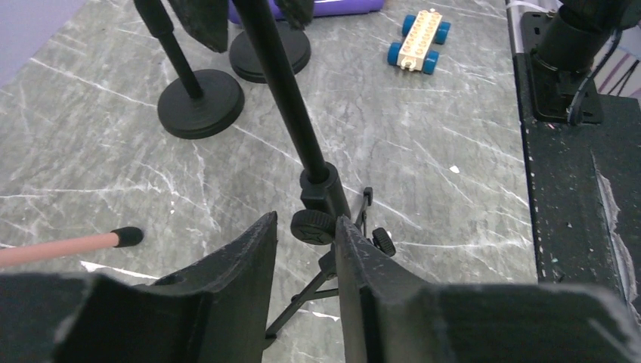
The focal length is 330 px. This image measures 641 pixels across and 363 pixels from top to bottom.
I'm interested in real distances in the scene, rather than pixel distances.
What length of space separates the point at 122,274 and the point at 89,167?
0.152 meters

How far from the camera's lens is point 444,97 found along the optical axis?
0.403m

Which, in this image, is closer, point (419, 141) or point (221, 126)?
point (419, 141)

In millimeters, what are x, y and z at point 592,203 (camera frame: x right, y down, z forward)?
(268, 20, 318)

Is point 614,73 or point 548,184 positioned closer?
point 548,184

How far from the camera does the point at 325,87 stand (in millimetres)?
426

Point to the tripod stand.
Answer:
[283,84]

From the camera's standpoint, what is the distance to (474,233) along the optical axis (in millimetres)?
313

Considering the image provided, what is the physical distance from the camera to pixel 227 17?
9.2 centimetres

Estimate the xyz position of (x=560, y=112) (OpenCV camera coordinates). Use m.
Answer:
(0.274, -0.081, 0.367)

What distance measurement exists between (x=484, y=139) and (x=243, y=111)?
0.950ft

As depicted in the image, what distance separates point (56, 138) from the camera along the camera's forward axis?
0.413 metres

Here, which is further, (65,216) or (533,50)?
(533,50)

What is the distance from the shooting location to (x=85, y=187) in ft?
1.218

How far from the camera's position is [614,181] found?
0.325m

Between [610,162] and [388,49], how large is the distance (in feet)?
0.952

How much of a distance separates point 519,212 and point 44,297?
366mm

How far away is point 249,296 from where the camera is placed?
0.085 meters
